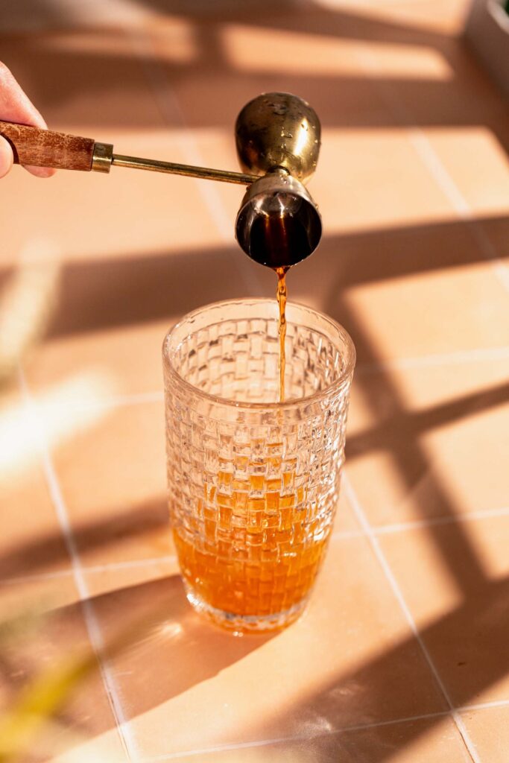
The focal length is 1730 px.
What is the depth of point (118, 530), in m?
0.855
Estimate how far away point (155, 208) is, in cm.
110.4
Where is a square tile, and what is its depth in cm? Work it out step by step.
Location: (241, 667)
Endpoints: (115, 676), (417, 652)
Apparent span = sqrt((417 - 115)^2 + (676 - 652)^2) = 303 px
Actual span: about 13.8 cm
Distance = focal length * actual span / apparent span = 1730 * 13.8 / 303 = 78.8 cm
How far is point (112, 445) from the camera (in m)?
0.905
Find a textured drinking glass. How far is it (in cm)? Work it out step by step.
Location: (254, 457)
Endpoints: (247, 631), (258, 299)
Apparent span = sqrt((258 - 247)^2 + (631 - 299)^2) = 332 px
Actual span: about 14.7 cm
Distance = focal length * actual span / apparent span = 1730 * 14.7 / 332 = 76.6 cm
